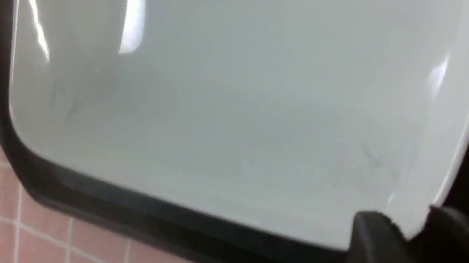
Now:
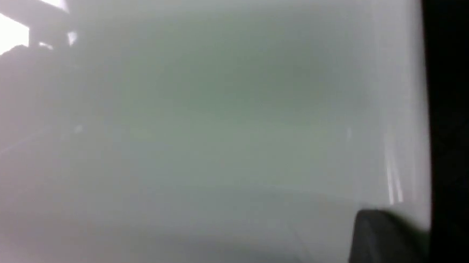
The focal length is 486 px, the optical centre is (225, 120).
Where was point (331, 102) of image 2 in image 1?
out of view
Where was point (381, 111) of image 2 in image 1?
out of view
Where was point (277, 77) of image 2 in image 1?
out of view
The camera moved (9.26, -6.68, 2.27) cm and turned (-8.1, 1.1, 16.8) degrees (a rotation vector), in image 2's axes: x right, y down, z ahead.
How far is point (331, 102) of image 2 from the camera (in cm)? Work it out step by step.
Same point in image 1: out of view, so can't triangulate
Depth ≈ 14.4 cm
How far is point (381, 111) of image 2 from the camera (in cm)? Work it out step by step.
Same point in image 1: out of view, so can't triangulate
Depth ≈ 13.7 cm
